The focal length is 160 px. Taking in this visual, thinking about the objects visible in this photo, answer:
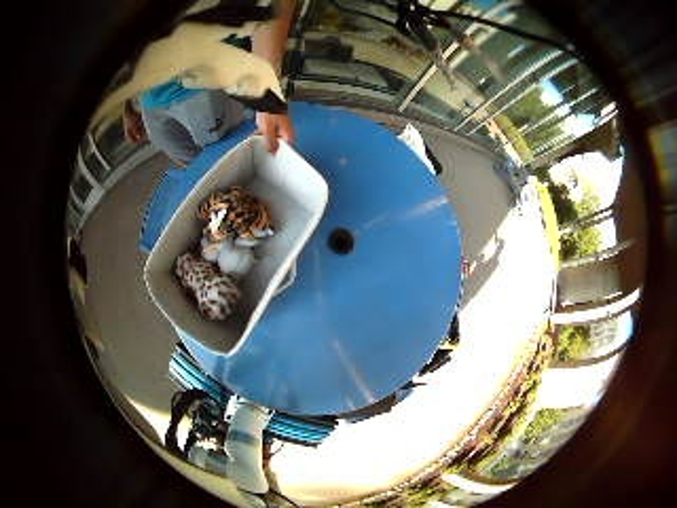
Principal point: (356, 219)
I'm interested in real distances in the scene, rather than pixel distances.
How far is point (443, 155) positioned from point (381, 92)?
50.84 inches

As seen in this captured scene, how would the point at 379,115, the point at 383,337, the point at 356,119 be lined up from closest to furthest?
the point at 383,337 → the point at 356,119 → the point at 379,115

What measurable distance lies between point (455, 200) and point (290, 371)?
92.74 inches

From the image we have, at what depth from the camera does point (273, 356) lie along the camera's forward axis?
307mm

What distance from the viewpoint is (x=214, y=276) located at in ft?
0.80

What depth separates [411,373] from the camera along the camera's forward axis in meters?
0.42

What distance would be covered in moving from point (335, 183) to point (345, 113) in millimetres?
348

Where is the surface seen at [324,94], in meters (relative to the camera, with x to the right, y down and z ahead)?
(-0.269, -1.282, 1.155)

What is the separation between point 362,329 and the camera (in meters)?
0.40

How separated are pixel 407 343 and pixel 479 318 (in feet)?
7.41

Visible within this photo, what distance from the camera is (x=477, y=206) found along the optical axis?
6.961ft

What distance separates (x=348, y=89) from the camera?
119.6 centimetres

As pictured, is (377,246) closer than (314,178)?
No

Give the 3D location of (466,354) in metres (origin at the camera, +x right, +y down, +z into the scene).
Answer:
(1.557, 1.666, 1.558)

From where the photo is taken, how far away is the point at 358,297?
16.46 inches

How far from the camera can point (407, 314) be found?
460 mm

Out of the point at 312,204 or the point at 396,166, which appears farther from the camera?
the point at 396,166

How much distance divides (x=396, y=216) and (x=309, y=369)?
0.52 metres

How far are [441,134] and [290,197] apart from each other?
8.672ft

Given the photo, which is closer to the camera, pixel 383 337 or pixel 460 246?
pixel 383 337

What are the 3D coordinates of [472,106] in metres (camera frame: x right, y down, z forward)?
(1.867, -1.998, 1.681)

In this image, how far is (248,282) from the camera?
299mm

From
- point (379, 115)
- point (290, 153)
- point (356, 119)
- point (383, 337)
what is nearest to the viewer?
point (290, 153)
